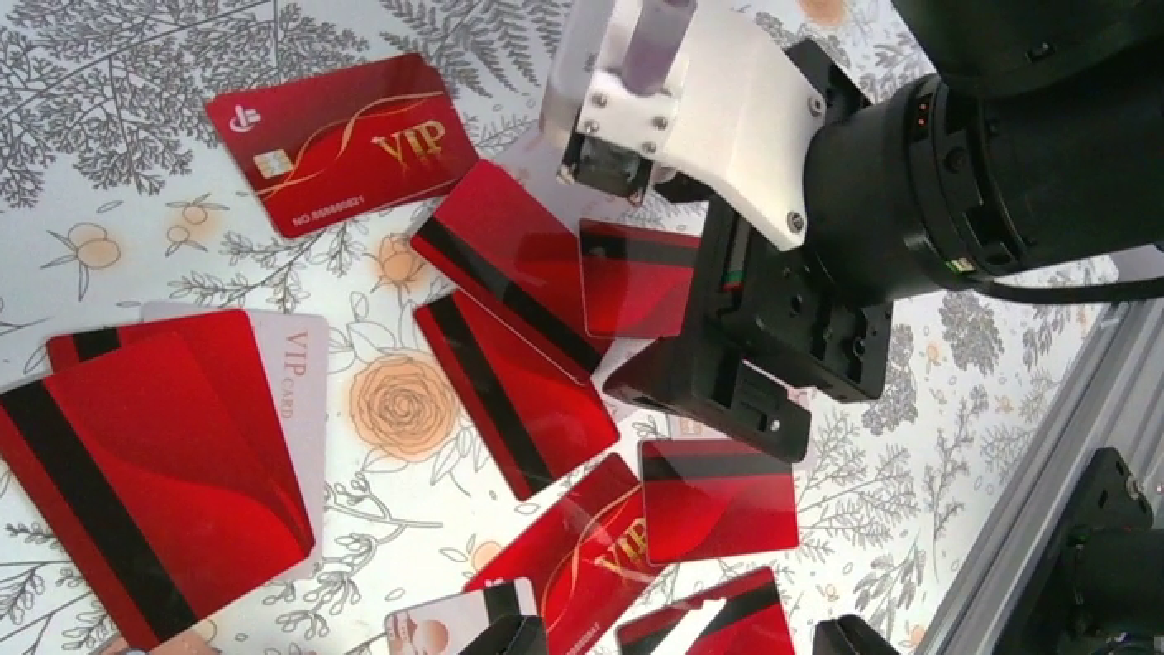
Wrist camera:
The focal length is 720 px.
1. To drag the red VIP card at (344, 139) away from the centre of the photo, which way should it be pulled, left or right?
left
2. Rotating the picture 90 degrees counterclockwise, which would sit farther left, the pale VIP card at (432, 629) or the red VIP card at (344, 139)?
the red VIP card
3. Viewed upside down, would the red VIP card at (344, 139) look lower in the photo than the pale VIP card at (432, 629)?
yes
4. Taking x to grow rightward, would the offset dx = x_centre - x_object for the red VIP card at (344, 139) be positive or negative?
positive
